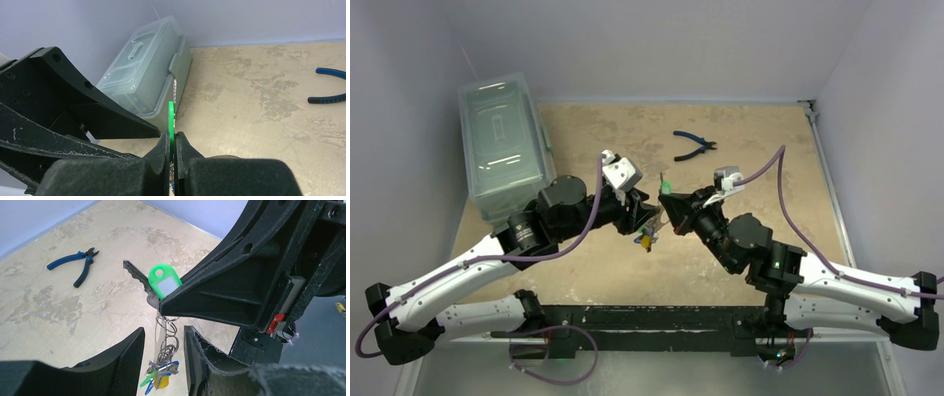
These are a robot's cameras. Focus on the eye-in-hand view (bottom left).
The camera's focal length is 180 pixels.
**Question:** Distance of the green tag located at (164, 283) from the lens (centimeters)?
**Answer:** approx. 14.0 cm

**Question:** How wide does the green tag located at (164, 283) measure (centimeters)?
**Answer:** approx. 2.3 cm

